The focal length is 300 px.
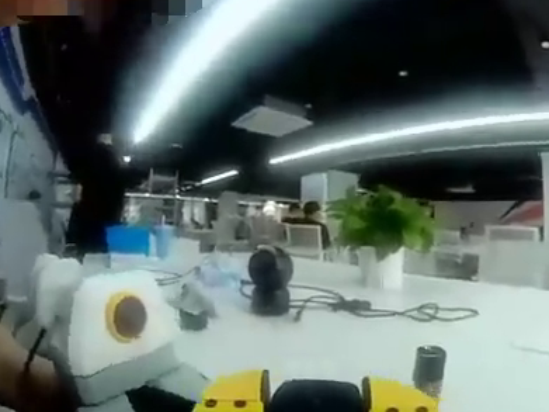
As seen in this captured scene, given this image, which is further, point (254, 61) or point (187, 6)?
point (254, 61)

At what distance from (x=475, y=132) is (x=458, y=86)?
3.726ft

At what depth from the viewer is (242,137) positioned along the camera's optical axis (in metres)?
4.810

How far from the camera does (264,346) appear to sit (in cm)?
40.4

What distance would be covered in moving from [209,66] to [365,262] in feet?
9.699

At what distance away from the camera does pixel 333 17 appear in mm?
2143

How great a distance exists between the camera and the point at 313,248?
3276 mm

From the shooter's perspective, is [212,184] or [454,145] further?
[212,184]

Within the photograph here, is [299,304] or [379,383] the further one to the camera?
[299,304]

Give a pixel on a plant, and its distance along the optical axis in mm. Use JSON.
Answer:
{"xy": [379, 221], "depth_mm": 798}

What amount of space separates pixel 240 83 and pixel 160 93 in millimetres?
1074

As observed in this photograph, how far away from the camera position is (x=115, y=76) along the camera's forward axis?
117.79 inches

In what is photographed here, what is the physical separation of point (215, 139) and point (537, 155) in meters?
5.311

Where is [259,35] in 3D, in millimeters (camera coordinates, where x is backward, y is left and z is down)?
(-2501, 210, -1607)

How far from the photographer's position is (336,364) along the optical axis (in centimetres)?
34.1

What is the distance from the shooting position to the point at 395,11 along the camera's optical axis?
1913mm

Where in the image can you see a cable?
(351, 304)

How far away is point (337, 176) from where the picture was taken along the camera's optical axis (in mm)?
4581

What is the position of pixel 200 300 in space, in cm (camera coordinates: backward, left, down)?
(-52.8, 14.4, 17.1)
